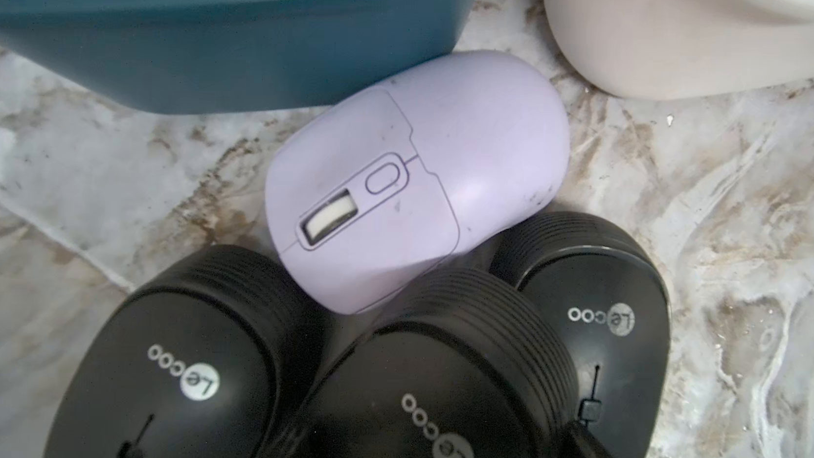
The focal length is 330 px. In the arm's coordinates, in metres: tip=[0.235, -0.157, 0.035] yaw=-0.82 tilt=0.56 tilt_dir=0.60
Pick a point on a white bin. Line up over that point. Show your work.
White bin: pixel (673, 24)
Where the gripper would land: (428, 442)
Gap right in the image ≈ 0.062 m
Gap up in the image ≈ 0.106 m
Image right, in the arm's axes = (cos(yaw), sin(yaw)) = (cos(-0.82), sin(-0.82)) = (0.682, -0.731)
Image up, in the arm's axes = (-sin(yaw), cos(yaw)) = (0.731, 0.682)
Move = gap right · image right + gap up · image up = 0.062 · (0.682, -0.731) + 0.106 · (0.731, 0.682) = (0.120, 0.027) m
New position = tip + move = (0.235, -0.157) + (0.120, 0.027) = (0.355, -0.130) m
Length of the move = √(0.120² + 0.027²) = 0.123 m
Lined up already (within 0.02 m)? 0.123 ≥ 0.02, so no
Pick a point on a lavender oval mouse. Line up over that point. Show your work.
Lavender oval mouse: pixel (432, 161)
Where the gripper would land: (428, 442)
Gap right in the image ≈ 0.000 m
Gap up in the image ≈ 0.074 m
Image right, in the arm's axes = (cos(yaw), sin(yaw)) = (cos(-0.82), sin(-0.82)) = (0.682, -0.731)
Image up, in the arm's axes = (-sin(yaw), cos(yaw)) = (0.731, 0.682)
Move = gap right · image right + gap up · image up = 0.000 · (0.682, -0.731) + 0.074 · (0.731, 0.682) = (0.054, 0.050) m
New position = tip + move = (0.235, -0.157) + (0.054, 0.050) = (0.289, -0.107) m
Length of the move = √(0.054² + 0.050²) = 0.074 m
Lined up already (within 0.02 m)? 0.074 ≥ 0.02, so no
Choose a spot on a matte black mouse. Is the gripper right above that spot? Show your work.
Matte black mouse: pixel (197, 369)
Where the gripper would land: (428, 442)
Gap right in the image ≈ -0.062 m
Gap up in the image ≈ 0.021 m
Image right, in the arm's axes = (cos(yaw), sin(yaw)) = (cos(-0.82), sin(-0.82)) = (0.682, -0.731)
Image up, in the arm's axes = (-sin(yaw), cos(yaw)) = (0.731, 0.682)
Move = gap right · image right + gap up · image up = -0.062 · (0.682, -0.731) + 0.021 · (0.731, 0.682) = (-0.027, 0.060) m
New position = tip + move = (0.235, -0.157) + (-0.027, 0.060) = (0.208, -0.097) m
Length of the move = √((-0.027)² + 0.060²) = 0.066 m
Lined up (within 0.02 m)? 0.066 ≥ 0.02, so no
